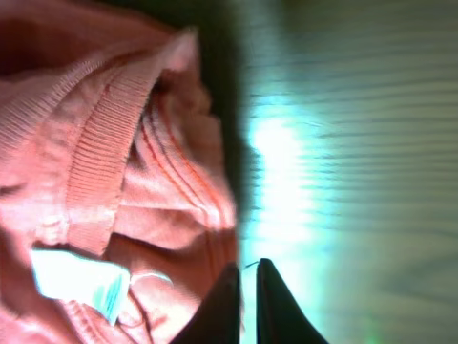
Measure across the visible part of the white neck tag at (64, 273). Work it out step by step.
Actual span ≈ 3.8 cm
Opposite edges: (32, 260), (124, 298)
Span in the image = √((124 − 32)² + (298 − 260)²) = 100 px
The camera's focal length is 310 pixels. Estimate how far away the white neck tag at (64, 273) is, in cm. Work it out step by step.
Depth = focal length × actual span / span in the image = 310 × 3.8 / 100 = 11.8 cm
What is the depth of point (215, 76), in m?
0.127
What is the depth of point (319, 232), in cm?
17.0
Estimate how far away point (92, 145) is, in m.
0.086
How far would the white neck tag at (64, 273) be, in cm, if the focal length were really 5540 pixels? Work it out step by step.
Depth = focal length × actual span / span in the image = 5540 × 3.8 / 100 = 210.5 cm
